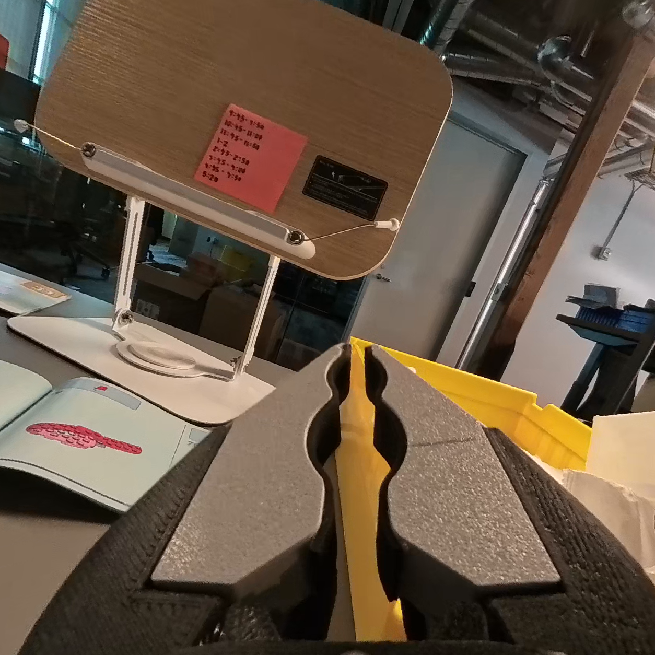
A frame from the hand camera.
Give the depth of the spot at (557, 68) relative to the camera.
Answer: 110.8 inches
In this picture, how far from the camera is the spot at (326, 584)?
Answer: 8.1 inches
depth from camera for the spot at (45, 223)
Answer: 157.4 inches
What's the range from the camera to the spot at (464, 220)?
Answer: 160.0 inches
